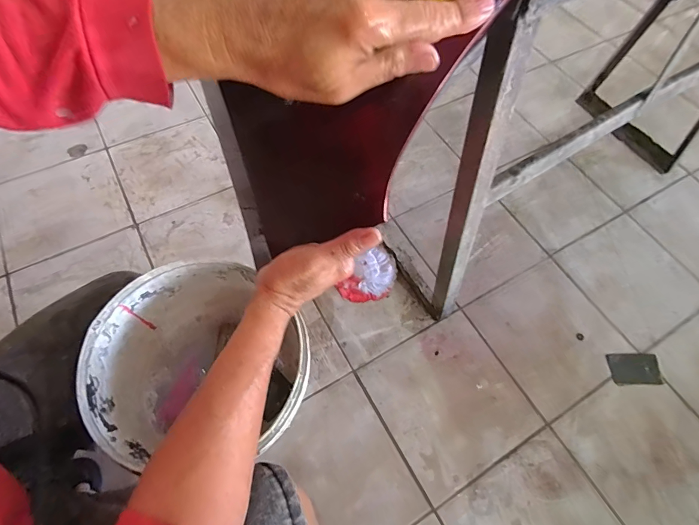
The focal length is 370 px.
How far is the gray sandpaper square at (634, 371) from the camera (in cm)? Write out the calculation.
Opposite edges: (609, 369), (659, 368)
Actual span: about 11.5 cm
Apparent span = sqrt((659 - 609)^2 + (369 - 368)^2) = 50 px
Distance from the camera = focal length * actual span / apparent span = 370 * 11.5 / 50 = 85.1 cm
